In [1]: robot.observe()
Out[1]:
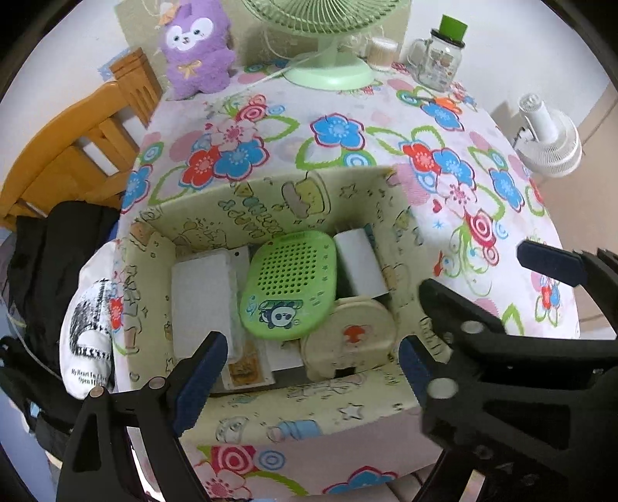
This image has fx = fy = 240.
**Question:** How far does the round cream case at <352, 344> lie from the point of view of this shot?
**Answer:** 6.7in or so.

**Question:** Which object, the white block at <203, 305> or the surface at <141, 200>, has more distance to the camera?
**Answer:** That would be the surface at <141, 200>.

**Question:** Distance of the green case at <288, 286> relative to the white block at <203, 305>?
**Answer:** 2.5in

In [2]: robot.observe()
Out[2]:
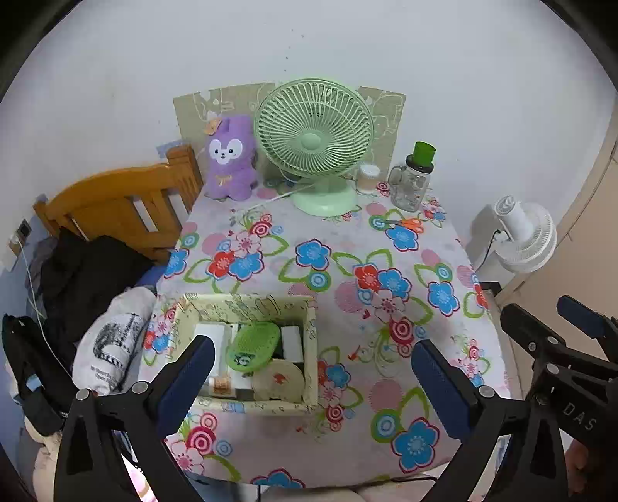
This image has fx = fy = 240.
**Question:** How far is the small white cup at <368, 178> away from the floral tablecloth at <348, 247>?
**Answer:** The distance is about 8.8in.

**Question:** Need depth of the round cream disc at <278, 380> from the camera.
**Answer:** I'd say 11.8in.

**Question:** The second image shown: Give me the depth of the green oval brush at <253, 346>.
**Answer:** Somewhere near 12.5in.

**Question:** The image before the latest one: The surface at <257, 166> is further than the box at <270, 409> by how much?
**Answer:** Estimated 5.6in.

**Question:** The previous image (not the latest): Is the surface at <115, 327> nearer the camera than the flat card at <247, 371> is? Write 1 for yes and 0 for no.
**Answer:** 0

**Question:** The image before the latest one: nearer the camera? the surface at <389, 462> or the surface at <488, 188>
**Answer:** The surface at <389, 462>, it seems.

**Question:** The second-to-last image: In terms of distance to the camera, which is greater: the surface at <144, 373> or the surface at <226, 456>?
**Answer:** Looks like the surface at <226, 456>.

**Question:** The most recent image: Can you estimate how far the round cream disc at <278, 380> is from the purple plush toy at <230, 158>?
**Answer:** Estimated: 19.4in.

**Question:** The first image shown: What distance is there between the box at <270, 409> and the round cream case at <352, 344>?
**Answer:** roughly 3.0in

